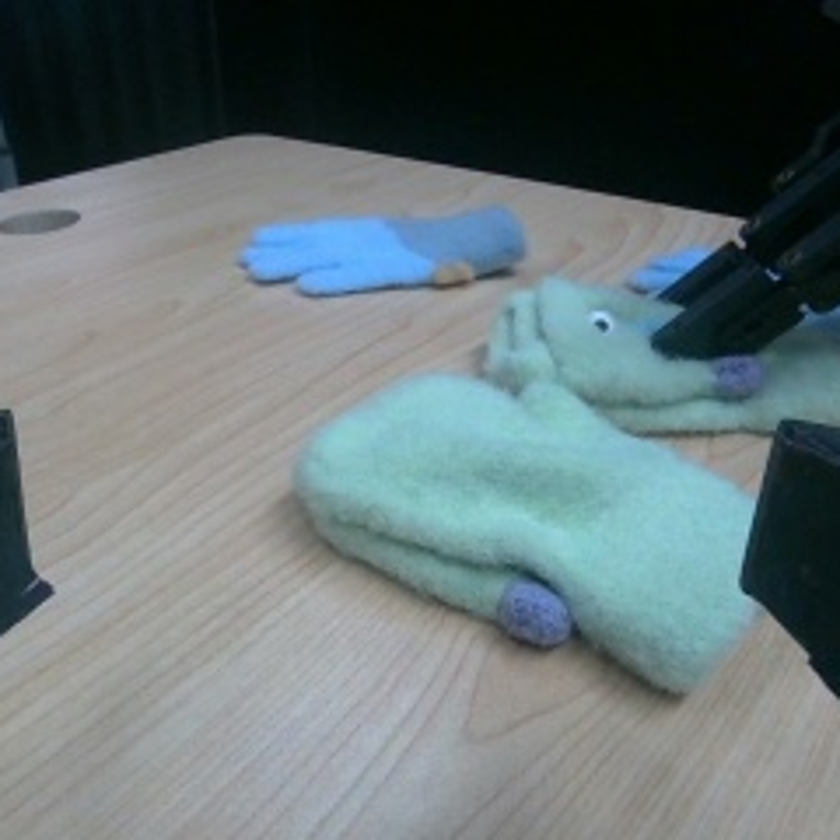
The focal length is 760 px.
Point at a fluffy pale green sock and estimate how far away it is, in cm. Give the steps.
Position in the image: (477, 488)
Endpoints: (338, 420), (752, 608)
Size in pixels = √((752 - 338)² + (608 - 420)²) = 455 px
Physical size ≈ 10.3 cm
Depth = focal length · physical size / size in pixels = 760 · 10.3 / 455 = 17.2 cm
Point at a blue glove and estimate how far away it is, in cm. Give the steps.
Position in the image: (344, 253)
Endpoints: (243, 264), (522, 241)
Size in pixels = √((522 - 243)² + (264 - 241)²) = 280 px
Physical size ≈ 12.9 cm
Depth = focal length · physical size / size in pixels = 760 · 12.9 / 280 = 35.0 cm
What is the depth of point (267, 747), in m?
0.148
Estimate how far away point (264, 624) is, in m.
0.176
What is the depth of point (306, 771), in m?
0.143
